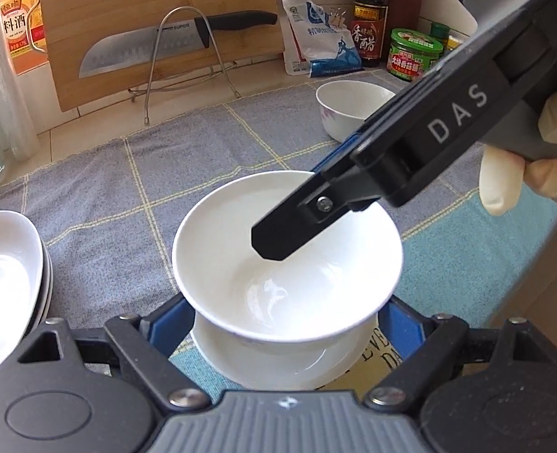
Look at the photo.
**Looking at this photo, what's the depth of point (135, 81) in centimetres?**
~40.6 cm

**Distance of point (282, 89) from the lens in centimetres?**
~50.8 cm

**What's the camera depth reading for point (537, 168) in centimetres?**
~12.2 cm

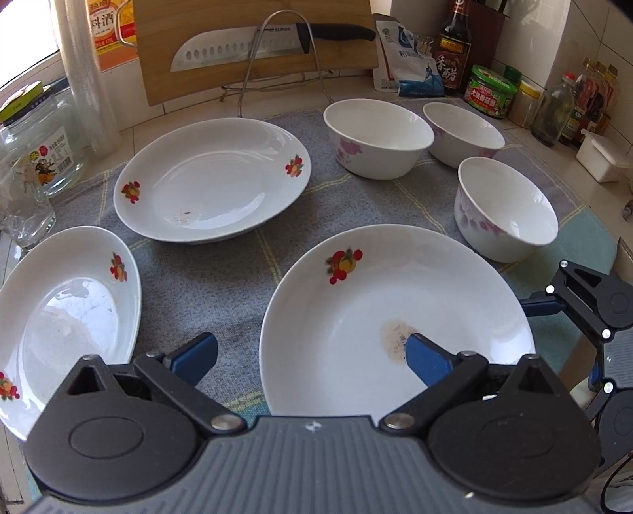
**Looking at this photo, what's the depth of point (389, 325) in centimetres?**
~19.3 cm

**Distance of point (219, 168) from the lens in centimetres?**
~28.3 cm

**What's the camera depth reading for point (217, 62) in centimetres?**
~29.2 cm

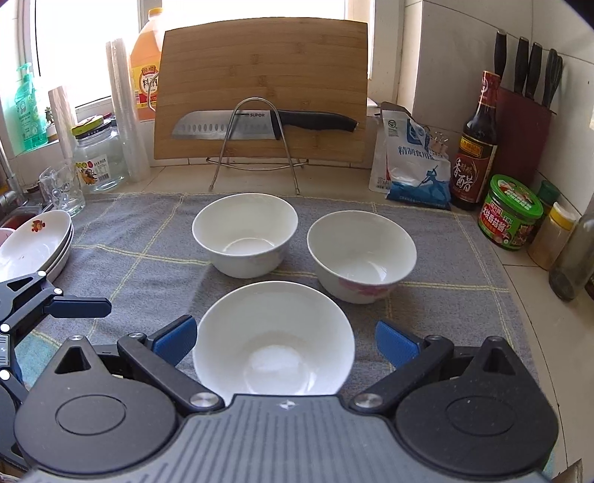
**Looking at this photo, what's the depth of point (240, 58) in centimetres?**
~37.9 cm

**Distance of point (414, 386) from the lens in centimetres?**
~6.0 cm

**What's the camera depth reading for point (105, 130) in centimetres?**
~42.4 cm

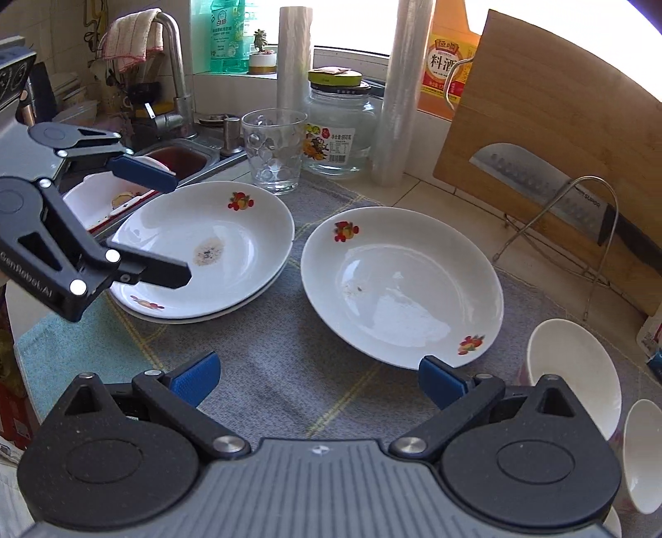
**Looking at this photo, what's the depth of point (120, 365) in centimetres?**
~20.7 cm

**Distance of point (91, 242) from the lens in centimetres?**
~11.2 cm

**What's the camera depth reading for point (561, 158) in centimetres?**
~24.4 cm

